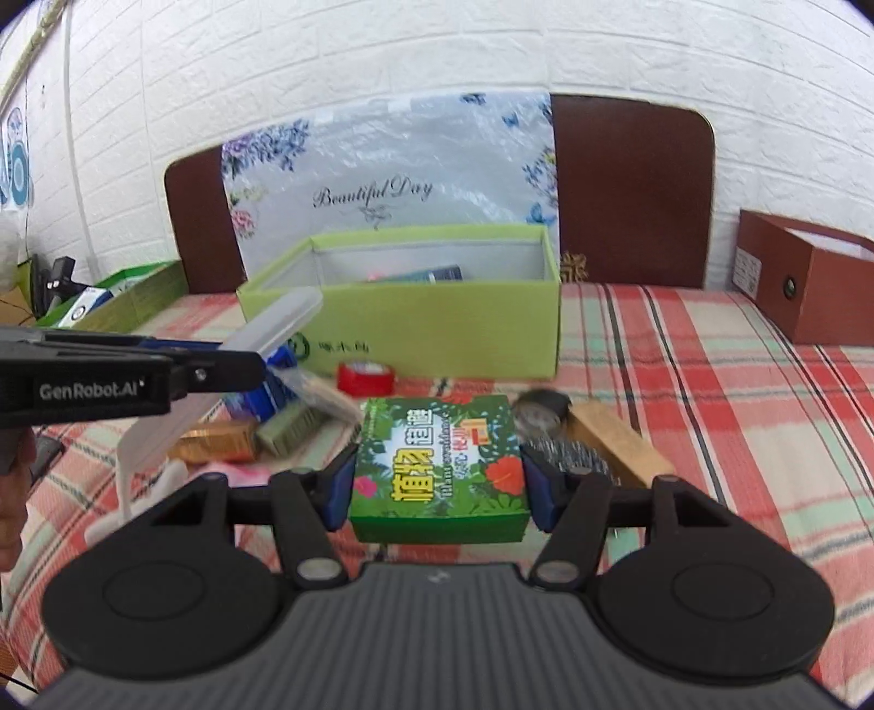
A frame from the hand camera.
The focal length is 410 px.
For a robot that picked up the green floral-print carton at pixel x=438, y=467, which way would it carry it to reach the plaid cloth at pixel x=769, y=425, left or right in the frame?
Right
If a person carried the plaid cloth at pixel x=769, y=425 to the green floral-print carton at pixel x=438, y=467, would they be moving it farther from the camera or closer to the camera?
Closer
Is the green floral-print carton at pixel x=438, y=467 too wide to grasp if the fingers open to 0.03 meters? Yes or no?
Yes
